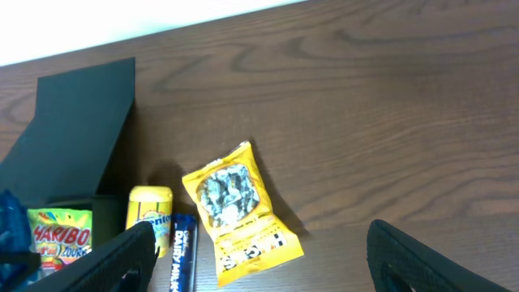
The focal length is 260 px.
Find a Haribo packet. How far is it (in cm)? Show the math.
Position in the image: (256, 243)
Edge pixels: (218, 159), (261, 270)
Apparent size = sqrt((261 - 218)^2 + (270 - 159)^2) = 119 px
True size: about 15.6 cm
Depth = focal length * true size / apparent size = 260 * 15.6 / 119 = 34.1 cm
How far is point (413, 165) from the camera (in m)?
0.345
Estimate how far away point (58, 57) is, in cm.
49.6
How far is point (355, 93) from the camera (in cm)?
37.8
